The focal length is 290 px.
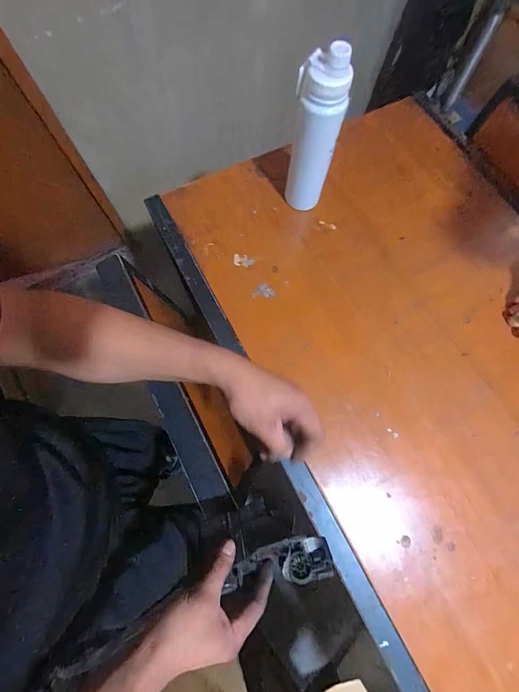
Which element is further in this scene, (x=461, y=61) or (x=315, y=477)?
(x=461, y=61)

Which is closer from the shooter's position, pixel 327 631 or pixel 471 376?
pixel 471 376

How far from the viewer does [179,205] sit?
0.682 metres

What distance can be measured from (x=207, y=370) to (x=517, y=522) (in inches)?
23.96

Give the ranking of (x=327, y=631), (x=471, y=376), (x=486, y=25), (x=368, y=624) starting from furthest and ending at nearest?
(x=486, y=25)
(x=327, y=631)
(x=471, y=376)
(x=368, y=624)

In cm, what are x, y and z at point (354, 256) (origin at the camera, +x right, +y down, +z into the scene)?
(21.0, -19.8, 63.3)

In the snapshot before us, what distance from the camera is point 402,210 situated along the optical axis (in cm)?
60.8

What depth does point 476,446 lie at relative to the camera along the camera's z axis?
530 millimetres

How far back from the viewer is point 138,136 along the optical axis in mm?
836

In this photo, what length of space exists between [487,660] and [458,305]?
0.601m

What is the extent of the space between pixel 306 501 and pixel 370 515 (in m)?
0.110

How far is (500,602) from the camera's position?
0.467m

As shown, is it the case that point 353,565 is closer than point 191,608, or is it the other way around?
point 191,608

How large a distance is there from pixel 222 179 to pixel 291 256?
27.7cm

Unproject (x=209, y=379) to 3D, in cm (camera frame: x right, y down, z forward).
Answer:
(-5.3, 3.6, 30.1)

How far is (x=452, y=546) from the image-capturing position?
478mm

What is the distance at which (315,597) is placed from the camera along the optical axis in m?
1.118

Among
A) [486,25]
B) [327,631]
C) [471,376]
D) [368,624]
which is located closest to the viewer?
[368,624]

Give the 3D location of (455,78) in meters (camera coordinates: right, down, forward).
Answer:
(1.214, -1.663, 1.781)

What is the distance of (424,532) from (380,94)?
2386 mm

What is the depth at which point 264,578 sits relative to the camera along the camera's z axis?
33.7cm

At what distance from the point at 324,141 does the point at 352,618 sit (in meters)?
1.482

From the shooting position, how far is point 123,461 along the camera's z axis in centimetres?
49.8
